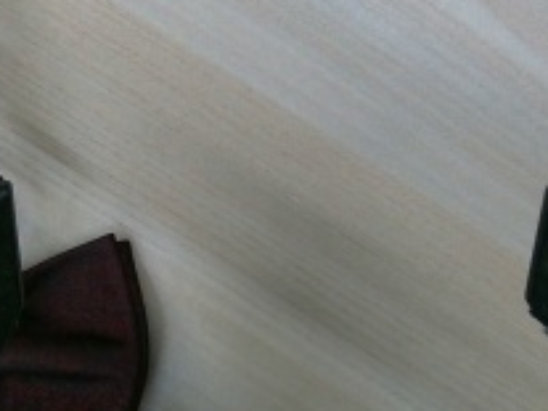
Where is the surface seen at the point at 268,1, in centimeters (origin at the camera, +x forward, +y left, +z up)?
(15.3, 0.2, 5.5)

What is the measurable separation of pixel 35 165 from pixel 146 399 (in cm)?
7.1

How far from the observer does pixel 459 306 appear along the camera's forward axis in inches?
6.39

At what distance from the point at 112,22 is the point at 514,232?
0.403 ft

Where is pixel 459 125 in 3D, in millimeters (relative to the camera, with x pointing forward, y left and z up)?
(159, -50, 22)

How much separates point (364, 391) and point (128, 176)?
0.09 metres

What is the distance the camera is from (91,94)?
152 millimetres

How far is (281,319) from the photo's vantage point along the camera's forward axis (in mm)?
159

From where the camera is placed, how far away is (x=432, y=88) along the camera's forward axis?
0.16m

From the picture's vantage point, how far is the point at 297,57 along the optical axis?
15.5cm

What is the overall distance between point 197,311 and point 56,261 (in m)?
0.04

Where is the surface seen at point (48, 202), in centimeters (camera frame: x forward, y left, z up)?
(15.3, 6.2, 0.1)

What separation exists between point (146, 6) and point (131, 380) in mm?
101

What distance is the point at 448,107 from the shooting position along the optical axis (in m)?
0.16

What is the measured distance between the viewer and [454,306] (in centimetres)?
16.2

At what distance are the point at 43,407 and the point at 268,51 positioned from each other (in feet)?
0.37

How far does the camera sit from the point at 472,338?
6.43 inches

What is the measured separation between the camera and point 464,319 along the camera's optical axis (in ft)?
0.53
